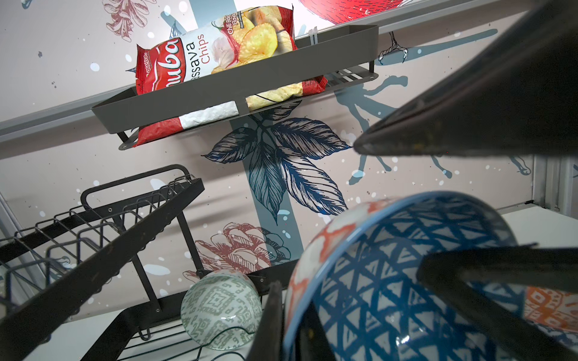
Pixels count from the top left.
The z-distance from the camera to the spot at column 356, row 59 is 11 inches.
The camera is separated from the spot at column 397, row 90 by 17 inches.
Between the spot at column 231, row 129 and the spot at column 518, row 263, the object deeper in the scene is the spot at column 231, row 129.
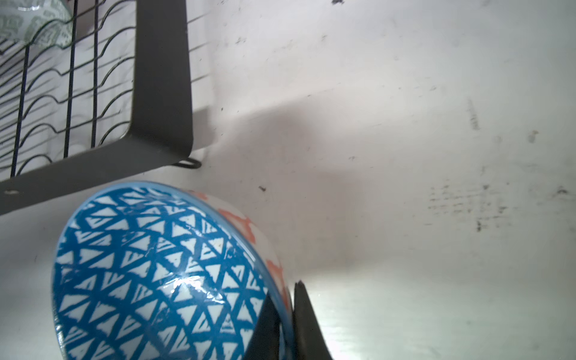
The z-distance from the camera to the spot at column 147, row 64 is 5 inches.
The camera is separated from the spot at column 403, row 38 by 6 inches.
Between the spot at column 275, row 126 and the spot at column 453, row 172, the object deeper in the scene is the spot at column 275, row 126.
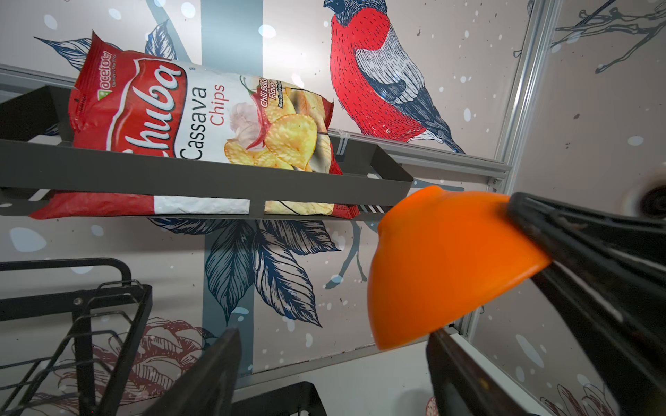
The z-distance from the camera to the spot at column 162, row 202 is 8 inches.
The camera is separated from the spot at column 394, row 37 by 17 inches.
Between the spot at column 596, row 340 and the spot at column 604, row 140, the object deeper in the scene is the spot at column 604, row 140.
